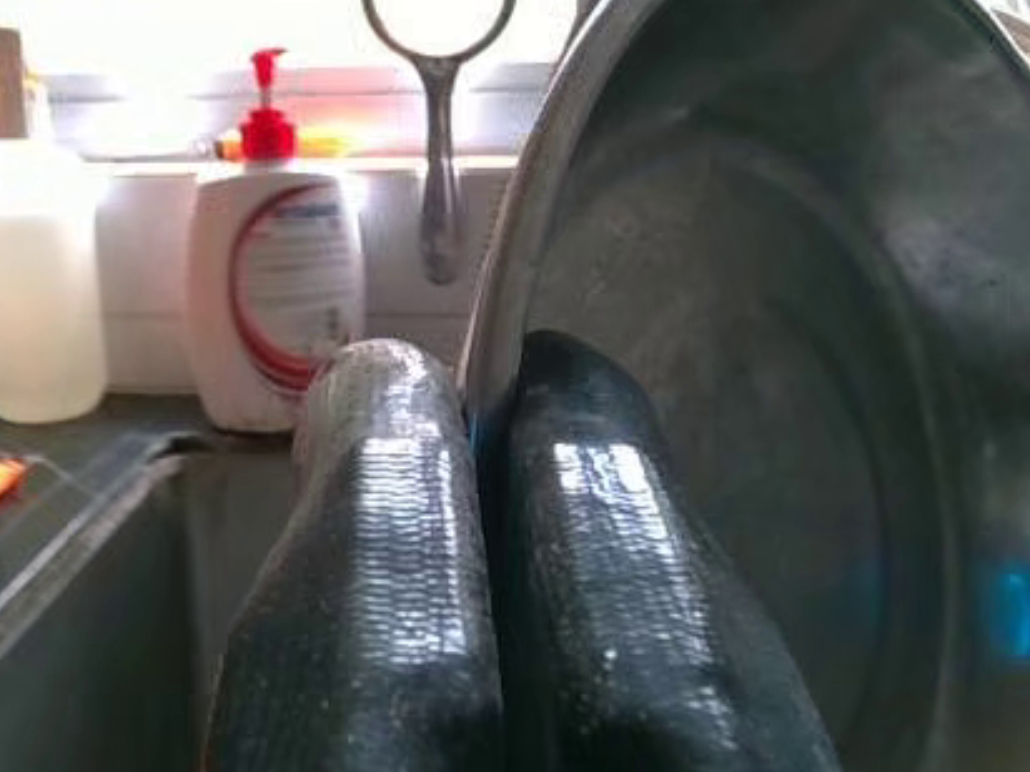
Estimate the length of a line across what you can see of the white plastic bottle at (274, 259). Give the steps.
True size ≈ 18.6 cm
Edge pixels: (274, 51), (274, 429)
Size in the image = 429 − 51 = 378 px
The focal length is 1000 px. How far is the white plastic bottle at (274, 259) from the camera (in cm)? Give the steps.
Distance = focal length × true size / size in the image = 1000 × 18.6 / 378 = 49.2 cm
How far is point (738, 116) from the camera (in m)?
0.163
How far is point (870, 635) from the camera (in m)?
0.185
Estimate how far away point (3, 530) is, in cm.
39.5
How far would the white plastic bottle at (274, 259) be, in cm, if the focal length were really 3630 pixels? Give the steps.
Distance = focal length × true size / size in the image = 3630 × 18.6 / 378 = 178.6 cm
